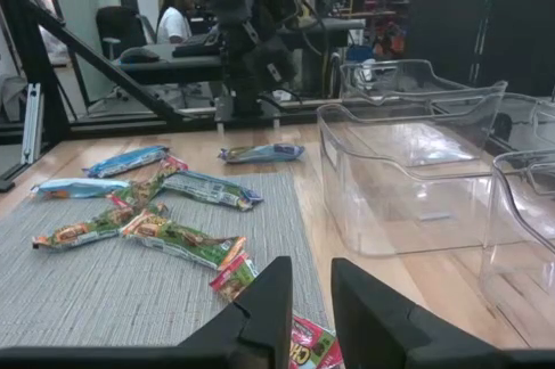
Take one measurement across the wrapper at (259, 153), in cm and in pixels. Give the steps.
Physical size ≈ 13.2 cm
Edge pixels: (219, 156), (303, 151)
Size in the image = sqrt((303 - 219)^2 + (156 - 151)^2) = 84 px
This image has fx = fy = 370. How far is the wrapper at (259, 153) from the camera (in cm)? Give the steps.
Depth = focal length * physical size / size in the image = 370 * 13.2 / 84 = 58.1 cm
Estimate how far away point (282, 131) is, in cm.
70.3
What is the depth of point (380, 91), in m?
0.63
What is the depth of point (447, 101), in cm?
53.5
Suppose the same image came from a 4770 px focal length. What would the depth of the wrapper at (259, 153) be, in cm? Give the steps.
Depth = focal length * physical size / size in the image = 4770 * 13.2 / 84 = 749.6 cm
